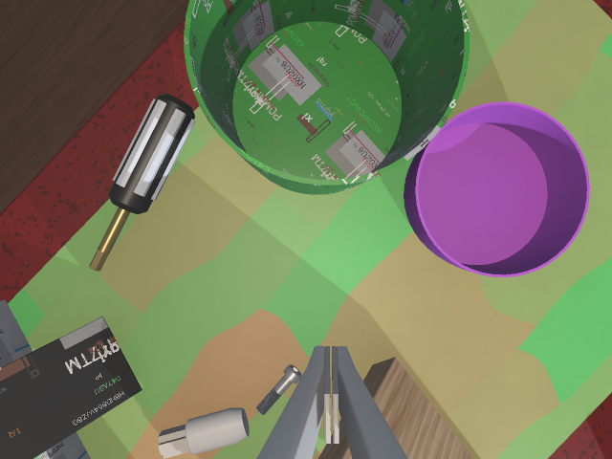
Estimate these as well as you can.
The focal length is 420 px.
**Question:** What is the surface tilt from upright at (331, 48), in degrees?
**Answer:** 90°

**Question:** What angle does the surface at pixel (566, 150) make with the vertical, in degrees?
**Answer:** 1°

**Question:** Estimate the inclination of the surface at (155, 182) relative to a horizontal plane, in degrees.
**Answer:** 68°

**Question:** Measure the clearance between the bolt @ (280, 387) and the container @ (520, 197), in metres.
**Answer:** 0.092 m

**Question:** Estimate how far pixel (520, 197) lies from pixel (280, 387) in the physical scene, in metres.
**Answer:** 0.157 m

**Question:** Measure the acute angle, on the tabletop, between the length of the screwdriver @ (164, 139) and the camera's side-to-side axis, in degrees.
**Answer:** 63°

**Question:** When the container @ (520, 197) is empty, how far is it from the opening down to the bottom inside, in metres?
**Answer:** 0.027 m

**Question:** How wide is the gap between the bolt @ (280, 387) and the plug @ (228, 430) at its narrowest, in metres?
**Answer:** 0.007 m

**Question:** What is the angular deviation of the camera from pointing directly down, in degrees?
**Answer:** 1°

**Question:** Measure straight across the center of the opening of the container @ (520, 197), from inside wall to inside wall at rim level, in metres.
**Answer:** 0.076 m

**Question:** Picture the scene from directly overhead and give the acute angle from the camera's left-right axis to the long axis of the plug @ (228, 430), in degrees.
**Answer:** 15°

